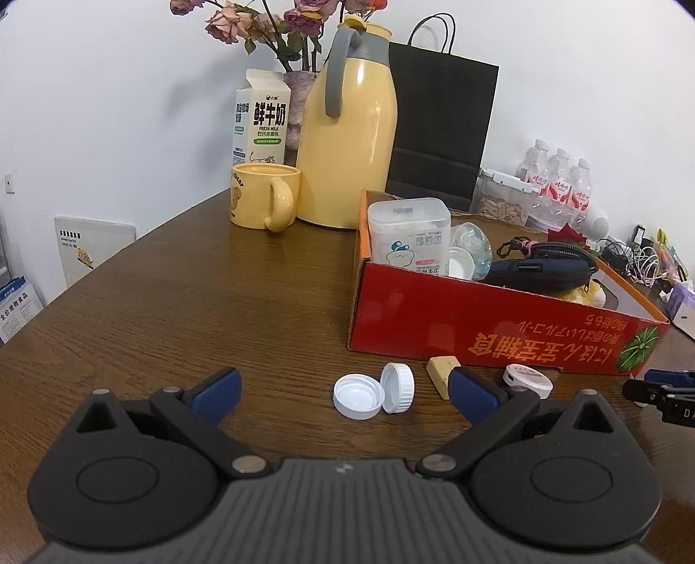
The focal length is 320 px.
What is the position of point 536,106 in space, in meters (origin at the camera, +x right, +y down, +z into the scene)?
(0.425, -0.408, 0.545)

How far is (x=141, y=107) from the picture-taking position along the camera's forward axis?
0.616m

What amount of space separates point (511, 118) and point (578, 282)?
19.73 inches

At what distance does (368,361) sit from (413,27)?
0.670 meters

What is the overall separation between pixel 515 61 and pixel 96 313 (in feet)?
2.721

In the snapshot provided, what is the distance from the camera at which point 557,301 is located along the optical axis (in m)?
0.196

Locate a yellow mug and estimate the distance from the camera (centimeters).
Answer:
(263,195), 39.2 centimeters

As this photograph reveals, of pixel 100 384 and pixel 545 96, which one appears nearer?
pixel 100 384

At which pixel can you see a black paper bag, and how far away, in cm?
(439,126), 50.8 cm

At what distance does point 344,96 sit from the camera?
0.372 m

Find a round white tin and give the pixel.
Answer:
(528, 381)

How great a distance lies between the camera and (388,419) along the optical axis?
0.180 m

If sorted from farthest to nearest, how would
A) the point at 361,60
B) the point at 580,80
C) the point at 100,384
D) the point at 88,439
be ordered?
the point at 580,80, the point at 361,60, the point at 100,384, the point at 88,439

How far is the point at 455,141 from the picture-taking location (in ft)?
1.685

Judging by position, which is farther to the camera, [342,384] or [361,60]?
[361,60]

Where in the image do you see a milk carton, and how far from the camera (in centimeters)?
(263, 119), 46.7 centimeters

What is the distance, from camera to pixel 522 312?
0.663 feet

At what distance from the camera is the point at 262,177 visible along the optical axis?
382 millimetres

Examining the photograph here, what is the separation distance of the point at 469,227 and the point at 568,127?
0.545m

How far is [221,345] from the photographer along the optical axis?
21.6cm

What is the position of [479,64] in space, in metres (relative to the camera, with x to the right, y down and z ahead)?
(0.238, -0.398, 0.435)

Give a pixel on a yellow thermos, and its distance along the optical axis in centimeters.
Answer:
(348, 143), 40.6 centimeters

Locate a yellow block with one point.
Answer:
[442, 374]
